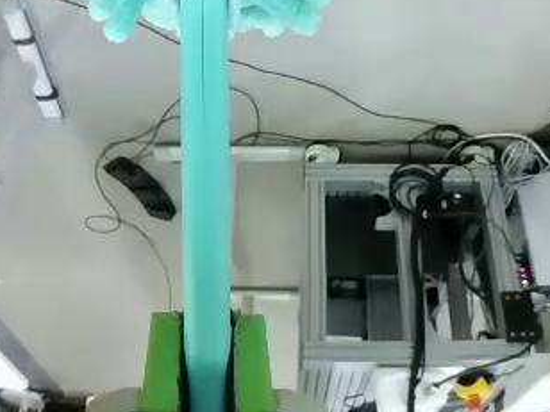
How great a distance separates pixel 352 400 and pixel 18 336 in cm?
238.0

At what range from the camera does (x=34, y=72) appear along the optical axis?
174.1 centimetres

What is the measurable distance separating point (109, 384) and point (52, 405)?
2.950ft

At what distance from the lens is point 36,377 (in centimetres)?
407.1

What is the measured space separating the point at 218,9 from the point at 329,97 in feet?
5.728

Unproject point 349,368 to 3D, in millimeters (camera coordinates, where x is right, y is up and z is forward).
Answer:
(195, -416, 1627)

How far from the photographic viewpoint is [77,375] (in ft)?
13.115

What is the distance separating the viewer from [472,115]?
1880 millimetres

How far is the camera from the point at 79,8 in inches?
62.54

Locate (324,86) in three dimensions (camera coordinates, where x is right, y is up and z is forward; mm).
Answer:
(142, 335, 1803)

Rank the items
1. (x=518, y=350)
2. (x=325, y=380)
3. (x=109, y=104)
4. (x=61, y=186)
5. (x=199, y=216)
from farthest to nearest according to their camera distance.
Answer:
(x=61, y=186)
(x=109, y=104)
(x=325, y=380)
(x=518, y=350)
(x=199, y=216)

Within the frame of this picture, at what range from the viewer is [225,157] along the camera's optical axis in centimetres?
12.7

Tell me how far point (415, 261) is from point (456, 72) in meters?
0.535

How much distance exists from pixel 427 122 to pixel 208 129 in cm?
186.4

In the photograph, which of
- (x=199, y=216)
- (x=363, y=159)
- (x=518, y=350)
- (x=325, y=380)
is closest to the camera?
(x=199, y=216)

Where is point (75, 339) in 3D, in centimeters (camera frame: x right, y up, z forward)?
(-109.3, -75.7, 343.9)

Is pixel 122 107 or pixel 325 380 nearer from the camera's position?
pixel 325 380

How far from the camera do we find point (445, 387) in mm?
1618

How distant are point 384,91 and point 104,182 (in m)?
1.025

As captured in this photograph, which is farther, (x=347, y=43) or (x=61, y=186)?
(x=61, y=186)

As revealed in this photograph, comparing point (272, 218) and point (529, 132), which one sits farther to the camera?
point (272, 218)

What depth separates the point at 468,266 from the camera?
6.488 feet

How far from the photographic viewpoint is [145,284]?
2843mm
